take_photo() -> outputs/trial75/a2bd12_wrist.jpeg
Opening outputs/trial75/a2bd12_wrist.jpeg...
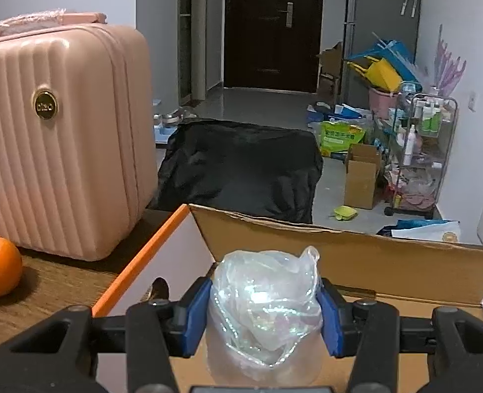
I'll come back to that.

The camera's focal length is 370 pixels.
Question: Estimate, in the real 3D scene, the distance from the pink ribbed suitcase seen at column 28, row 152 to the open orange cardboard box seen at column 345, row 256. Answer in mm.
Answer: About 310 mm, straight-line.

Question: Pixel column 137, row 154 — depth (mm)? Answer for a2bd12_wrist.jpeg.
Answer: About 382 mm.

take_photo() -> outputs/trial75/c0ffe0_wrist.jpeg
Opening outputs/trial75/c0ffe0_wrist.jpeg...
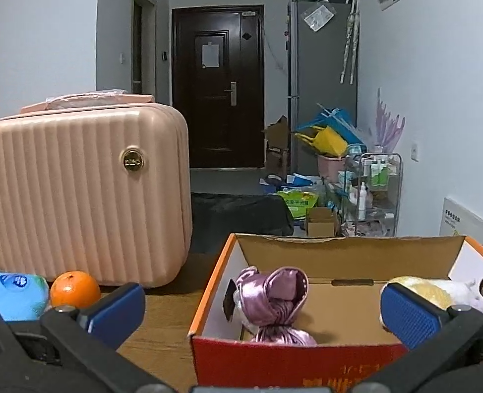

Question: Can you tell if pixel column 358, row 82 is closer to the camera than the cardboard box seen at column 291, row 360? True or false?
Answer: false

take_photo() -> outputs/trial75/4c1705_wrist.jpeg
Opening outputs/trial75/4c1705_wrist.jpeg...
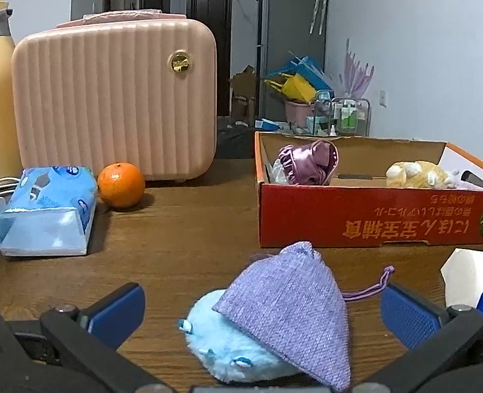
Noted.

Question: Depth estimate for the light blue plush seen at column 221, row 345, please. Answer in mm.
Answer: Close to 203 mm.

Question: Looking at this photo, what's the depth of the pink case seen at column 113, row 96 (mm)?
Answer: Looks like 475 mm.

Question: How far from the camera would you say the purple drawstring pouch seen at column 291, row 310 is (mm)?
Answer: Around 221 mm.

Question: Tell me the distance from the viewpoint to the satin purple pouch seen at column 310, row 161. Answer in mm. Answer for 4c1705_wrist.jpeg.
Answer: 386 mm from the camera.

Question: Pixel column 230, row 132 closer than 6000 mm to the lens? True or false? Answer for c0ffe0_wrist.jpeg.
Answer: true

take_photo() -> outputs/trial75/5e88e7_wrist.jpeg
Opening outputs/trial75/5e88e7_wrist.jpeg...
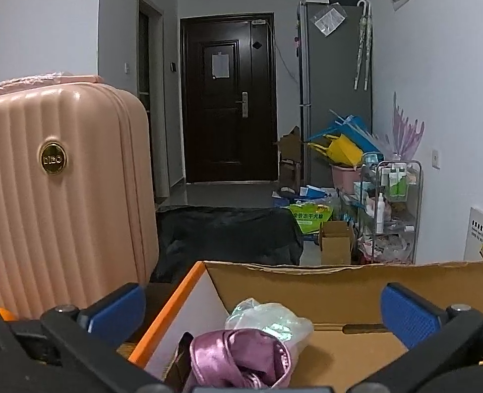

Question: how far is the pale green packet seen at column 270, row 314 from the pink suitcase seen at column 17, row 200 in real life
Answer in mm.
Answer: Around 237 mm.

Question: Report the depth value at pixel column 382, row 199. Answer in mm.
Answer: The camera is 1840 mm from pixel column 382, row 199.

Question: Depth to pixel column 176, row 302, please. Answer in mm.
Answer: Looks like 265 mm.

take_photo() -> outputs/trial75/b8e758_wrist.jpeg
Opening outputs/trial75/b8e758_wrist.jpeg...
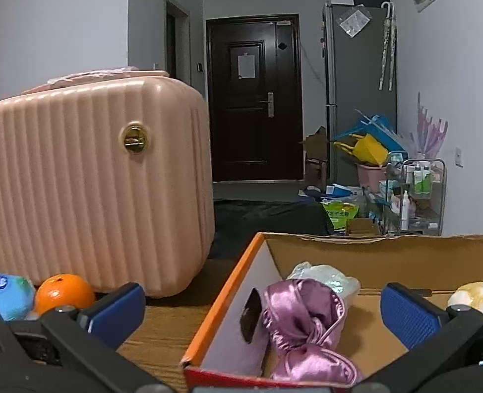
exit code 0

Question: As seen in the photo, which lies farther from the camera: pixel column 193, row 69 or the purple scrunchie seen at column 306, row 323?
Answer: I think pixel column 193, row 69.

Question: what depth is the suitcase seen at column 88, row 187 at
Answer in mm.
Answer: Depth: 357 mm.

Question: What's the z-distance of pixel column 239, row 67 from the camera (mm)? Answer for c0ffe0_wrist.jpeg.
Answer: It's 4531 mm away.

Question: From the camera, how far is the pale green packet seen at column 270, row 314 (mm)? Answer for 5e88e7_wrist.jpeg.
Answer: Depth: 269 mm.

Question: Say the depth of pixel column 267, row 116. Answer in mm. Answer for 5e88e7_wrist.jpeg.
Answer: Around 4535 mm.

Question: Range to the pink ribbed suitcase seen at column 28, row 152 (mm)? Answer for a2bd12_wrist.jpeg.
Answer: The depth is 305 mm.

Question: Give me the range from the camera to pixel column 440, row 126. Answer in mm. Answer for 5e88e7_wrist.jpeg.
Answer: It's about 1516 mm away.

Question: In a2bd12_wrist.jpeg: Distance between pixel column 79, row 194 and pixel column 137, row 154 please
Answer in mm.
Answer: Somewhere around 87 mm.

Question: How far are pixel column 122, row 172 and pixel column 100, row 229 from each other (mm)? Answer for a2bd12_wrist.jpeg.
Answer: The distance is about 59 mm.

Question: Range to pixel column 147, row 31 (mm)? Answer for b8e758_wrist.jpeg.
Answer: 2780 mm or so.

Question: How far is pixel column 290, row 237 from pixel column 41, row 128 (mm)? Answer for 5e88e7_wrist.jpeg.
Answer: Estimated: 885 mm.

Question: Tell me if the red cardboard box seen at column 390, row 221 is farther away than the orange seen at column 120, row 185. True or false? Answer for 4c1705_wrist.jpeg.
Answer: false

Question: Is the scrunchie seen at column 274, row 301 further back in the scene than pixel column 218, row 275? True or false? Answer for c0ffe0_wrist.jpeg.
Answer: false

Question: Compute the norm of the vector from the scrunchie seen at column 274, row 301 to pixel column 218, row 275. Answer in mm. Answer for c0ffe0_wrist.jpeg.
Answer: Around 78 mm, point to point.

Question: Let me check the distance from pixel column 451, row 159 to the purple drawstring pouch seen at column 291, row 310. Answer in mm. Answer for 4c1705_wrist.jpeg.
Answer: Just about 460 mm.

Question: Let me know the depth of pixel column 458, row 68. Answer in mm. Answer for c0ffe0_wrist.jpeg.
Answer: It's roughly 1253 mm from the lens.

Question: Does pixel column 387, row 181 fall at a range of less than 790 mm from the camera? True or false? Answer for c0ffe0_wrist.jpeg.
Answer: false

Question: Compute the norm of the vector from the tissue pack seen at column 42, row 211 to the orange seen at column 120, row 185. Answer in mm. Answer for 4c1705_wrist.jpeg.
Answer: It comes to 128 mm.

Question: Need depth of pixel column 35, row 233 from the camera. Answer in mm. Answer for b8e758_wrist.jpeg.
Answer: About 378 mm from the camera.

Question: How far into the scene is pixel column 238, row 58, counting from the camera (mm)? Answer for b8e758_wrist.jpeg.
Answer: Depth: 4479 mm.

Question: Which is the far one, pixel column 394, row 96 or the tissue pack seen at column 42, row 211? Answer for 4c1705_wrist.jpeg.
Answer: Pixel column 394, row 96 is the farther one.

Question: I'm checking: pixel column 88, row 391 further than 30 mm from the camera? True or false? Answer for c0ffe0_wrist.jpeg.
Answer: true

